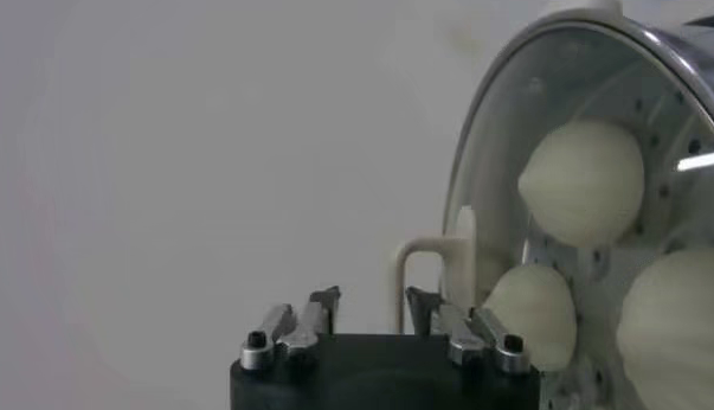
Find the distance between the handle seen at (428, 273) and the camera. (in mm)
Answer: 524 millimeters
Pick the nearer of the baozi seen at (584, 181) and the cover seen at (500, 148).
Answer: The baozi
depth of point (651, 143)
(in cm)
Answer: 19.8 centimeters
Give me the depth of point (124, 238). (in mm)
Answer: 509 millimeters
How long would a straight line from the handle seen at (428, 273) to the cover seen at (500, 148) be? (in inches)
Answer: 11.0 inches
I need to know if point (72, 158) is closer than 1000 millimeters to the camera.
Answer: Yep
